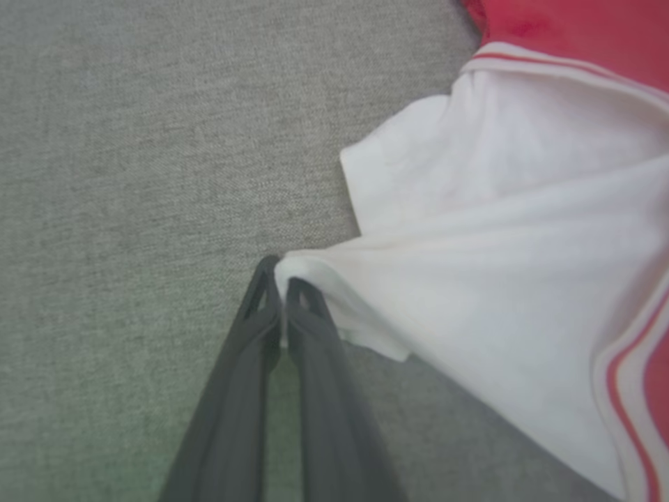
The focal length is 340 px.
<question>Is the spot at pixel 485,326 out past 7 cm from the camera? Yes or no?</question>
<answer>Yes.</answer>
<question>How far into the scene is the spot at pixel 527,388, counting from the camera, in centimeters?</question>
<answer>10.3 cm.</answer>
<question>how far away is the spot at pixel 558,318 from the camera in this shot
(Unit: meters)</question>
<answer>0.107 m.</answer>
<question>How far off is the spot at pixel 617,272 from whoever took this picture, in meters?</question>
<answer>0.110 m.</answer>
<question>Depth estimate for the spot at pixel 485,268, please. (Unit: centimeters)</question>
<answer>10.6 cm.</answer>
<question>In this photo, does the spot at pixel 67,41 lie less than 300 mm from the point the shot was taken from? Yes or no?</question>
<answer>Yes.</answer>
